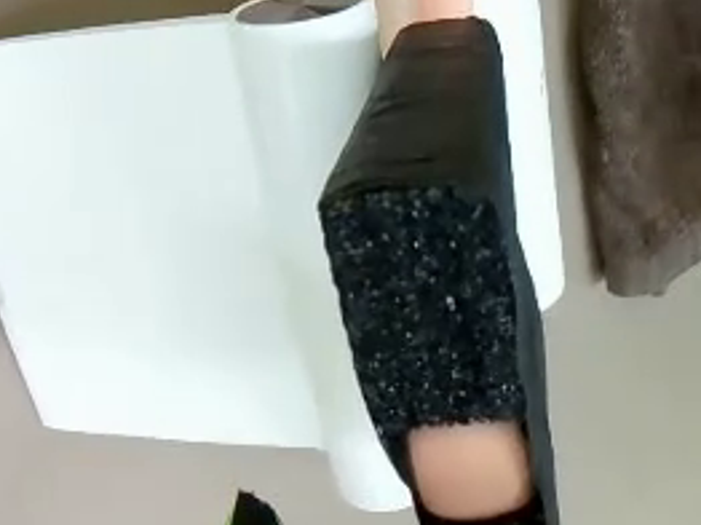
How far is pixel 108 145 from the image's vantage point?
199 millimetres

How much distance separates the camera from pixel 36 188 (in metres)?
0.21

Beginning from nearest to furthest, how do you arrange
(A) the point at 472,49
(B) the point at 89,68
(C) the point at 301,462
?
(A) the point at 472,49, (B) the point at 89,68, (C) the point at 301,462

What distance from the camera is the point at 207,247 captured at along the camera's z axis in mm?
203

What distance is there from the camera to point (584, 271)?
1.205 ft

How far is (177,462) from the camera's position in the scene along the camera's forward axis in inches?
11.11

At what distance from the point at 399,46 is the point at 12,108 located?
92 millimetres

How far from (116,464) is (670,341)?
0.857ft

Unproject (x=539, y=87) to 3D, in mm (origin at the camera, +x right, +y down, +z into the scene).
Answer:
(47, -44, 237)

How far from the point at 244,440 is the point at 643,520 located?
0.30m

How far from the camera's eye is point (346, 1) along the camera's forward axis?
0.532 ft

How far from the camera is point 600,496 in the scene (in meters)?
0.42

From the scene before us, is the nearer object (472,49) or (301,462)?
(472,49)

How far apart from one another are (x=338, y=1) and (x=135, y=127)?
0.06m

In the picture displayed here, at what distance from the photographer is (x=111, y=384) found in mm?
235

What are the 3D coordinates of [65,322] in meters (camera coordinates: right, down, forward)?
(-0.070, 0.014, 0.229)

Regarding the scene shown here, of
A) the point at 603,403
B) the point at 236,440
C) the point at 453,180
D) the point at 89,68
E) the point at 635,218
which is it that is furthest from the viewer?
the point at 603,403

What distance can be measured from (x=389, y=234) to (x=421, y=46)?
0.206 feet

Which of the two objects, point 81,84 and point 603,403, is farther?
point 603,403

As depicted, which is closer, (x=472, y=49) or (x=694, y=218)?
(x=472, y=49)

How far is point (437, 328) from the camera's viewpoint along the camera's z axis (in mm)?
112

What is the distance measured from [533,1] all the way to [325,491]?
6.97 inches

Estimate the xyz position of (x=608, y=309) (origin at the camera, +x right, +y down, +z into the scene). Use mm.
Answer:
(105, 19, 384)
